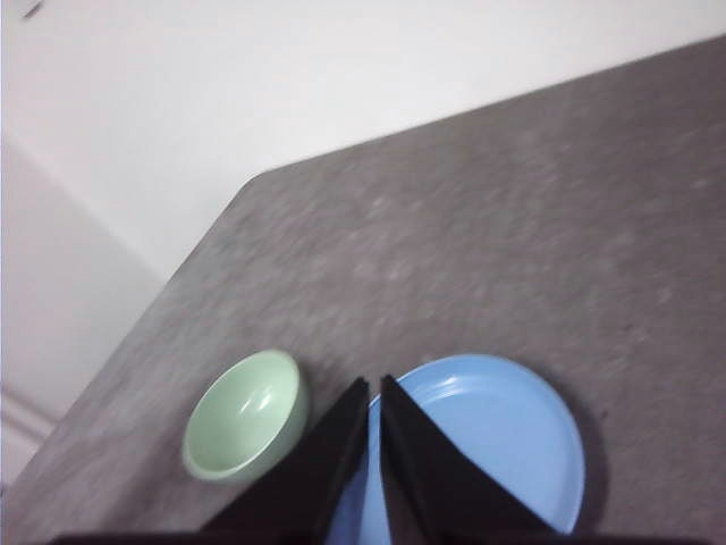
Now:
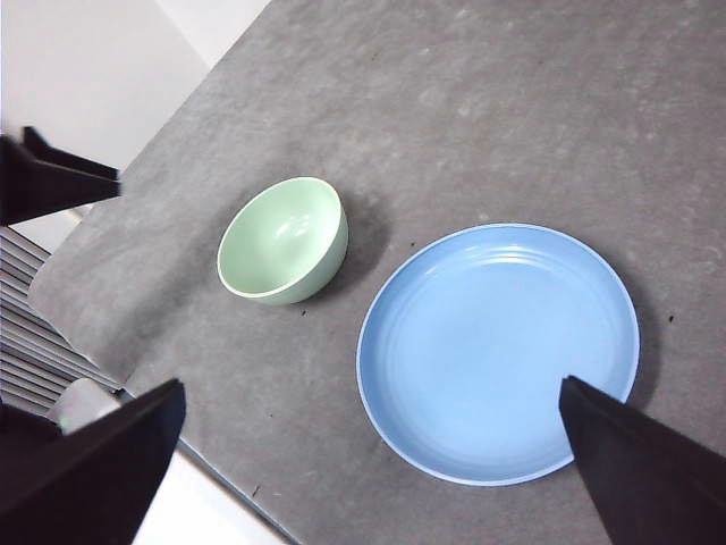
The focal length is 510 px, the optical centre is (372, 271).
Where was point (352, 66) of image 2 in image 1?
[294, 255]
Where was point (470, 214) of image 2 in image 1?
[414, 357]
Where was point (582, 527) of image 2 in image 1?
out of view
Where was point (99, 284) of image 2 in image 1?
[62, 504]
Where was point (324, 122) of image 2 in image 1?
[276, 304]
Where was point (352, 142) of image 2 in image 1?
[302, 317]
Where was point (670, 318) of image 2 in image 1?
[604, 414]
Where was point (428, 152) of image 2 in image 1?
[370, 313]
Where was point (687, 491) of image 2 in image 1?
on the gripper
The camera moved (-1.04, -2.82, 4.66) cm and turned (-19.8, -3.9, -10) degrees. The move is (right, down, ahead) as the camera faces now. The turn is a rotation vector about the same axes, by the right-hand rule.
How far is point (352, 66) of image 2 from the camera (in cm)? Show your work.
Same point in image 1: (294, 255)
Lens distortion: small
With the camera's turn undone = (294, 255) rotated by (19.8, 3.9, 10) degrees = (345, 59)
Parallax in x = 345 − 352 = -7 px, too small to triangulate
Depth ≈ 67.1 cm
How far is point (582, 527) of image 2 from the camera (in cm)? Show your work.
Same point in image 1: out of view, so can't triangulate
Depth ≈ 30.0 cm
